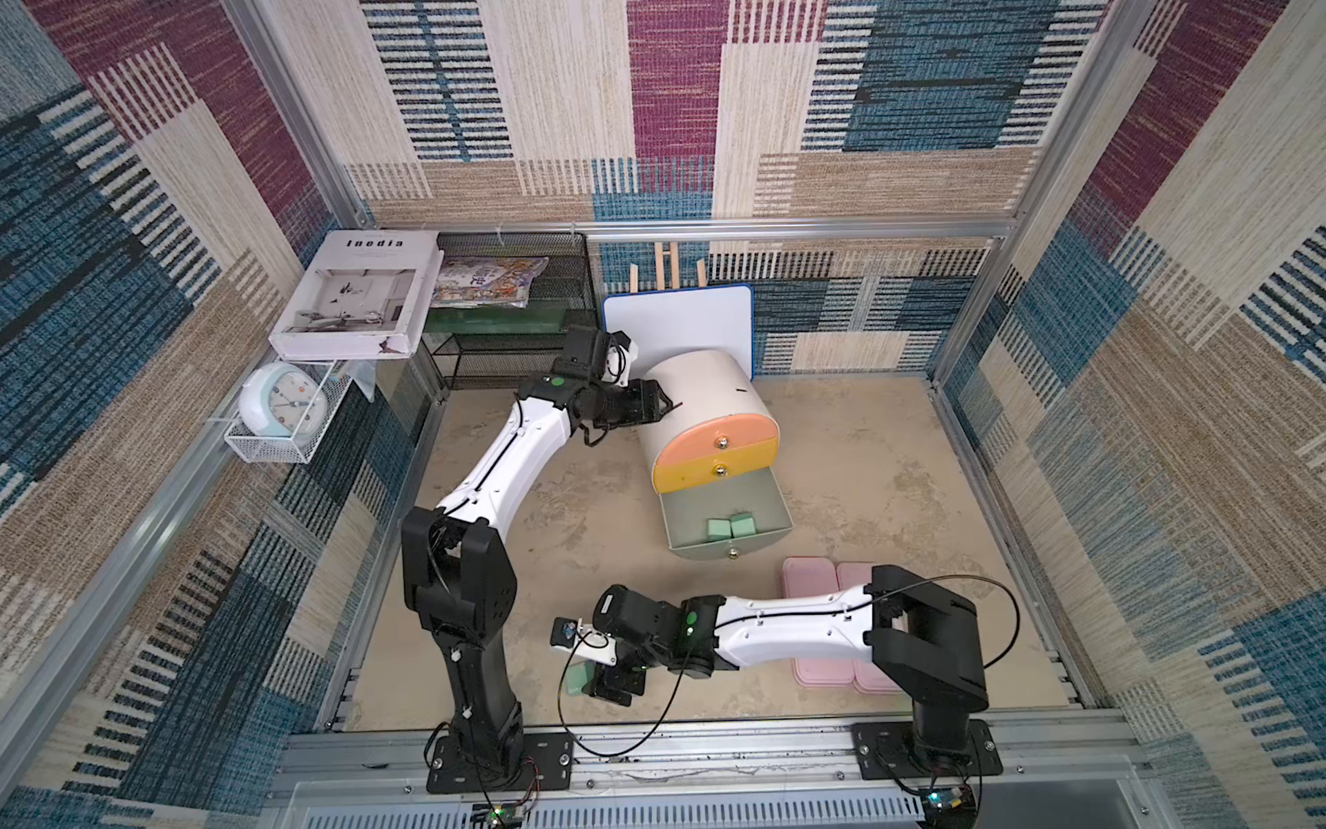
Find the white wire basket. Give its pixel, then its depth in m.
(286, 407), 0.666 m
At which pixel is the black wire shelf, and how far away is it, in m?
(506, 308), 0.831 m
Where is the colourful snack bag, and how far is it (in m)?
(493, 281), 0.853 m
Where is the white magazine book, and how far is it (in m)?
(363, 294), 0.764 m
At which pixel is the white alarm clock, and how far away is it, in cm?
(277, 398), 65.8 cm
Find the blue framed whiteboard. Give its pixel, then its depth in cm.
(719, 319), 106.9 cm
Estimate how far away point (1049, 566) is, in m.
0.932
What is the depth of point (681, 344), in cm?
109.8
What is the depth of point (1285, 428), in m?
0.562
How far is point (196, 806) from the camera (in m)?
0.621
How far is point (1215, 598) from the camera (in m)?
0.644
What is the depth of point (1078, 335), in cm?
84.6
